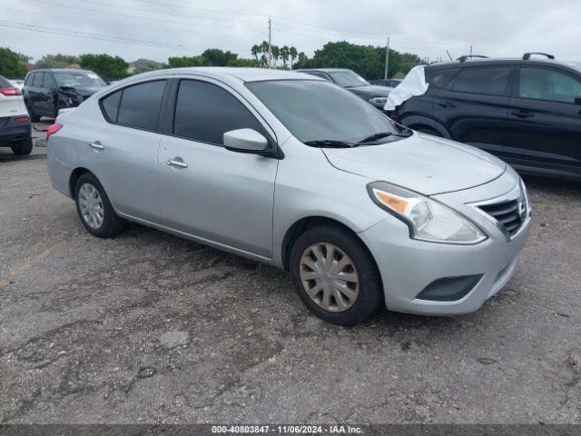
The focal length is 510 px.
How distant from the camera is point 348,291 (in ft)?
10.3

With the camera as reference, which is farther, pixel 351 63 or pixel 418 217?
pixel 351 63

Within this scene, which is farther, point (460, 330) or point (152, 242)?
point (152, 242)

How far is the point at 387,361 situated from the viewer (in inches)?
115

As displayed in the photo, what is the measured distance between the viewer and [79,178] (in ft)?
16.3

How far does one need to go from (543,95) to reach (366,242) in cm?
453

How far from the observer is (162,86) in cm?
430

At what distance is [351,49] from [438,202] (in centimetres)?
7896

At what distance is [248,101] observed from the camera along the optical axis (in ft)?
12.0

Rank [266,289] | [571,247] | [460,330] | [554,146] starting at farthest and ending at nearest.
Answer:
[554,146]
[571,247]
[266,289]
[460,330]

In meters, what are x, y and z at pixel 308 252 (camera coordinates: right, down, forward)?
(0.11, 0.22, 3.27)

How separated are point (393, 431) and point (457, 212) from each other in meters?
1.24

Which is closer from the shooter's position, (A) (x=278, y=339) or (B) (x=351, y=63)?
(A) (x=278, y=339)

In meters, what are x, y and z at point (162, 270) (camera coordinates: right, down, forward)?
(-1.06, 0.44, 4.25)

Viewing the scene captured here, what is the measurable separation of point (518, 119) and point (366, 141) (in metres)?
3.50

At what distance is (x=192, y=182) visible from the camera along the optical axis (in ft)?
12.6

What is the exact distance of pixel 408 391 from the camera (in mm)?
2676

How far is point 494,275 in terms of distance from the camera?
3.02 metres

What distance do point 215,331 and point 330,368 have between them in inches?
32.5

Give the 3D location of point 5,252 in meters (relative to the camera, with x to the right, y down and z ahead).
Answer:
(-2.65, 0.32, 4.75)

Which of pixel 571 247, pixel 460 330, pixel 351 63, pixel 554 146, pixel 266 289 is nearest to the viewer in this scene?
pixel 460 330

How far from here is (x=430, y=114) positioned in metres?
6.96

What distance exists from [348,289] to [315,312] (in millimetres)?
344
